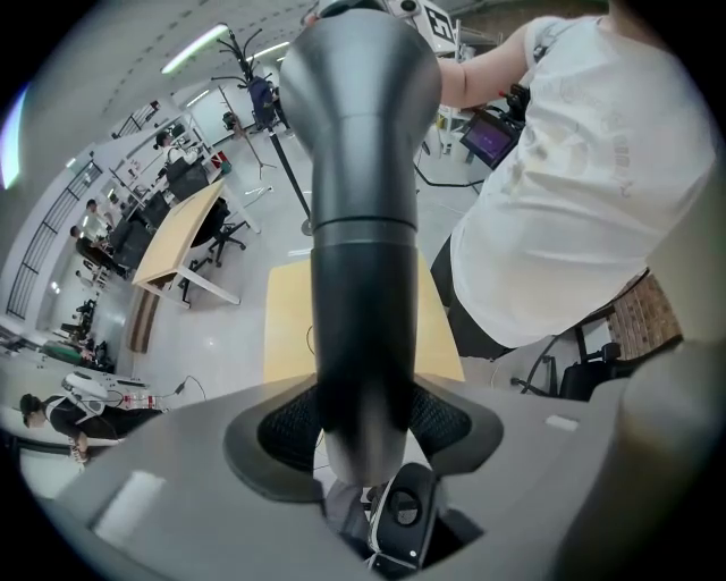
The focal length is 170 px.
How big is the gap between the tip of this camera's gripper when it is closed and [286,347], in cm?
51.7

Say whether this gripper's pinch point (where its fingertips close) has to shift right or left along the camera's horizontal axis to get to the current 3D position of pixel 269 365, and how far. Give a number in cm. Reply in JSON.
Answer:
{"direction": "left", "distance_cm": 32.2}

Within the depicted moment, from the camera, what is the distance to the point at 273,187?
227.7cm

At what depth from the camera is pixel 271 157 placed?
112.90 inches

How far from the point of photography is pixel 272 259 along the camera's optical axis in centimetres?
167.4

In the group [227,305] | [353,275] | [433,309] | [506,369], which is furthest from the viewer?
[227,305]

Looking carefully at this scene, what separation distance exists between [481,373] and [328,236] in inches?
60.03

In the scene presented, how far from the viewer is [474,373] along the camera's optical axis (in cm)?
108.7

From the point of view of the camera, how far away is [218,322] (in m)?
1.456

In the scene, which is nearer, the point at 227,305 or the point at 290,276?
the point at 290,276

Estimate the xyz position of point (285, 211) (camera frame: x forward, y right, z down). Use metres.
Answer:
(1.971, -0.984, -0.999)

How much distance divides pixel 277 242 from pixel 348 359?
6.592 feet

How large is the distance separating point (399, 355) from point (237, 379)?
1.777 m

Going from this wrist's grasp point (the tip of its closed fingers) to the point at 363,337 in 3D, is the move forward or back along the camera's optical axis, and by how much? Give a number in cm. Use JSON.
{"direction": "back", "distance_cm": 2.8}

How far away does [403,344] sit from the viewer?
8.7 cm

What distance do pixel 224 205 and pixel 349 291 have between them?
2269mm

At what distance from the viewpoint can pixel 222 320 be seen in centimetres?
146.1

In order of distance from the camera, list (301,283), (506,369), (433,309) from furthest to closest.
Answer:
(506,369), (301,283), (433,309)

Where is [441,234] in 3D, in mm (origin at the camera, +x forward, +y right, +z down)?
(1615, 819, -567)

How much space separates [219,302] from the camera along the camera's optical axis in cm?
155.1

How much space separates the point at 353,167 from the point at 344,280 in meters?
0.058

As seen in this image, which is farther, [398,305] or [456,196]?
[456,196]

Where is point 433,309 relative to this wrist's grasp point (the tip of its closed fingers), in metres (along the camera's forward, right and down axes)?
(0.422, 0.227, 0.012)

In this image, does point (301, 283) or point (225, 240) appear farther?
point (225, 240)

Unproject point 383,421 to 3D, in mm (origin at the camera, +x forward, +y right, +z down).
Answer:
(86, 13, 79)

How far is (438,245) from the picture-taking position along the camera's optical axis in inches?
61.53
